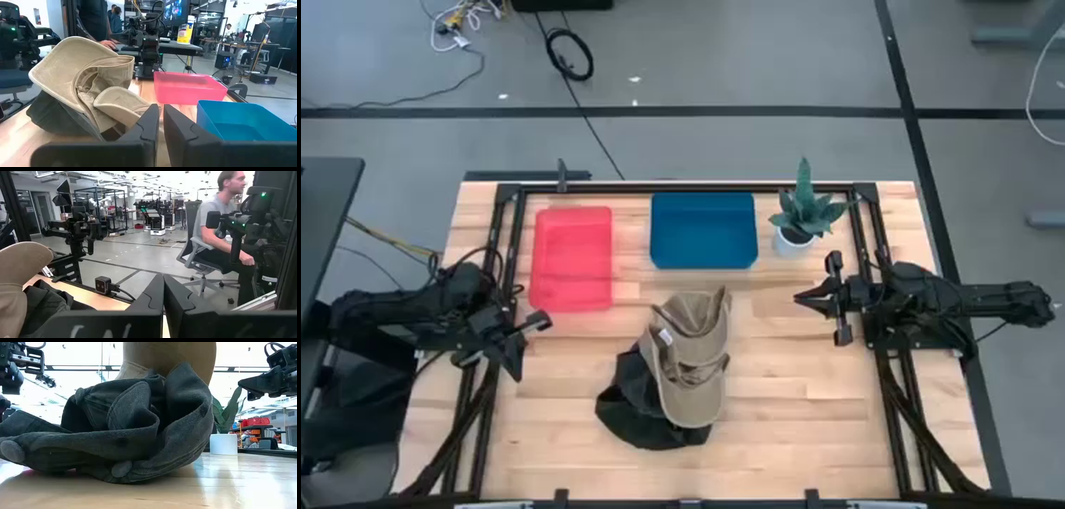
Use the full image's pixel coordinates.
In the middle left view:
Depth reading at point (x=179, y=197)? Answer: 5.09 m
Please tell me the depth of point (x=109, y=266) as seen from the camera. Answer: 2.92 m
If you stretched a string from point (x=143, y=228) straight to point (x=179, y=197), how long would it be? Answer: 1.64 m
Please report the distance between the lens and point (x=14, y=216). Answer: 0.60 m
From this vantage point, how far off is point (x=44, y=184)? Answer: 4.61 m
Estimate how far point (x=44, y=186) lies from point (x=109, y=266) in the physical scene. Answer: 3.82 m
